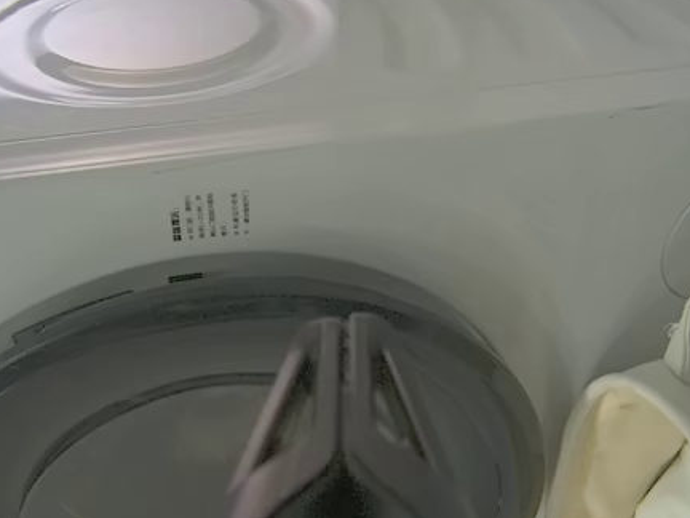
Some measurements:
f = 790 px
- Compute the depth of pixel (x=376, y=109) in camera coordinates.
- 0.479 meters
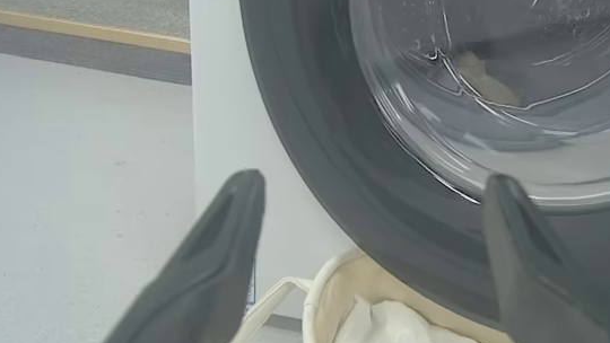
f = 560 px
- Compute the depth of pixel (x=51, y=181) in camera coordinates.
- 1.056 meters
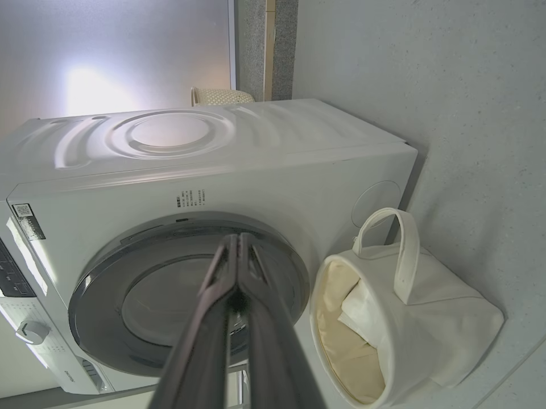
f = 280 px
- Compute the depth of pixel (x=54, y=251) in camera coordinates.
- 0.399 meters
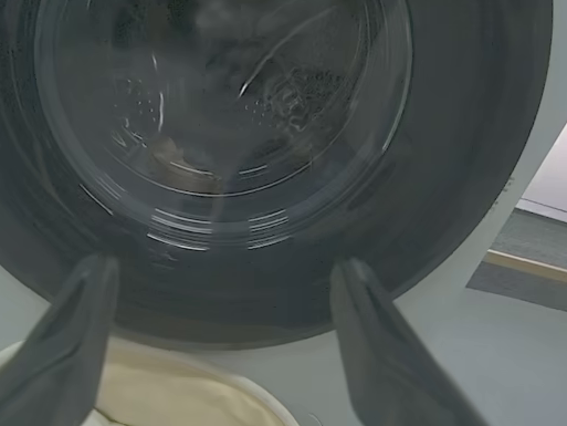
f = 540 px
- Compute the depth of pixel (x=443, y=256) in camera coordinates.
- 0.489 meters
